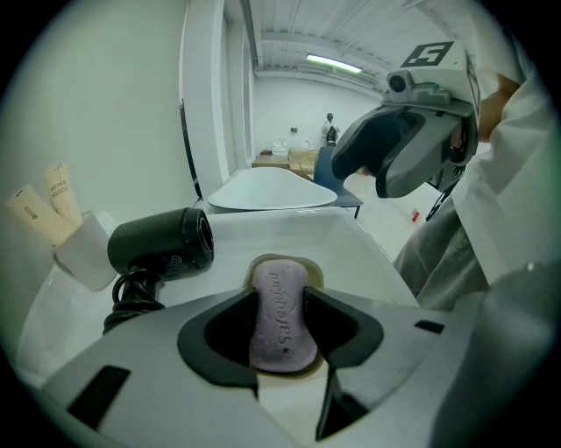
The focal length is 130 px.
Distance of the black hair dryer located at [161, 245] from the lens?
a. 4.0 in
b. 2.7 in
a.
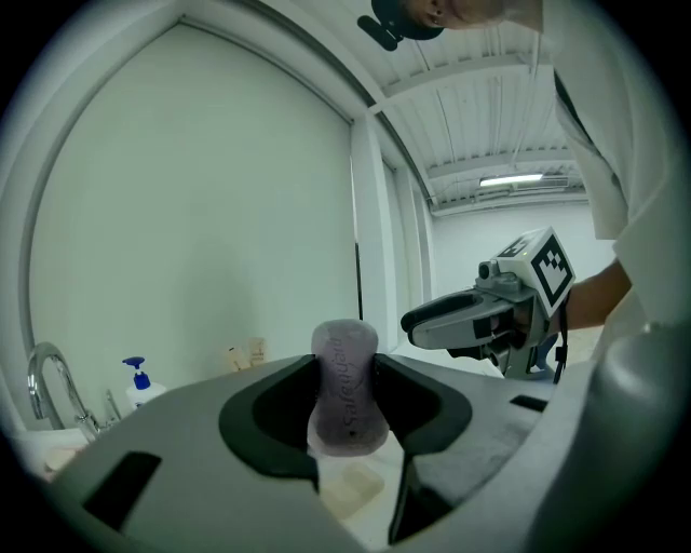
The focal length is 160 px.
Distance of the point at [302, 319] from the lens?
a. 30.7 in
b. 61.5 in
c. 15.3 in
a.
